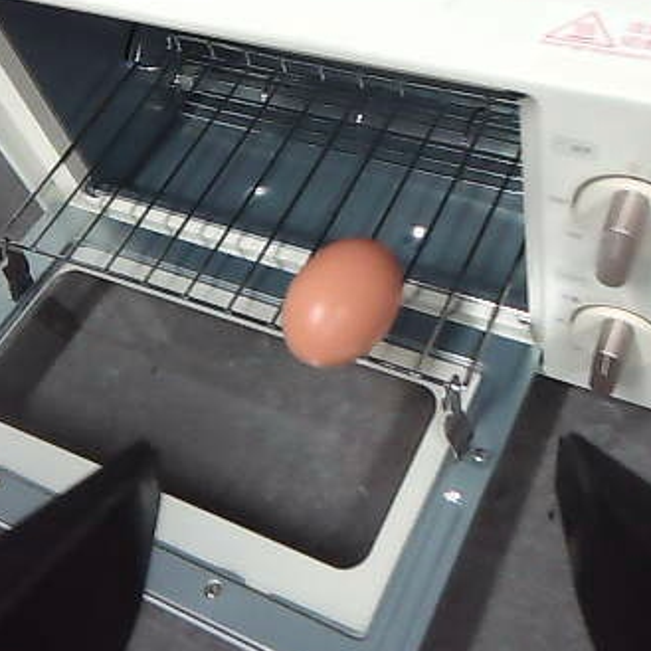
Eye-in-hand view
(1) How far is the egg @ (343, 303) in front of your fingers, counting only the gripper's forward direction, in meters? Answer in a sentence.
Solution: The approach-axis offset between the TCP and the egg @ (343, 303) is 0.221 m.
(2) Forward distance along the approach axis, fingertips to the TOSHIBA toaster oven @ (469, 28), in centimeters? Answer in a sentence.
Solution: The forward offset of the TOSHIBA toaster oven @ (469, 28) from the gripper's fingertips along the gripper's pointing direction is 18.7 cm.
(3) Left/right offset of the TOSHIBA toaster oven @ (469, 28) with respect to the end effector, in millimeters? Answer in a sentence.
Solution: Relative to the jaws, the side-to-side position of the TOSHIBA toaster oven @ (469, 28) is 36 mm to the right.
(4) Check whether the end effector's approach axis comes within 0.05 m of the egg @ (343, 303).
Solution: no
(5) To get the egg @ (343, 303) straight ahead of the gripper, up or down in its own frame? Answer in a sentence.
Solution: For pointing at the egg @ (343, 303), the required vertical shift in the end effector's frame is down.
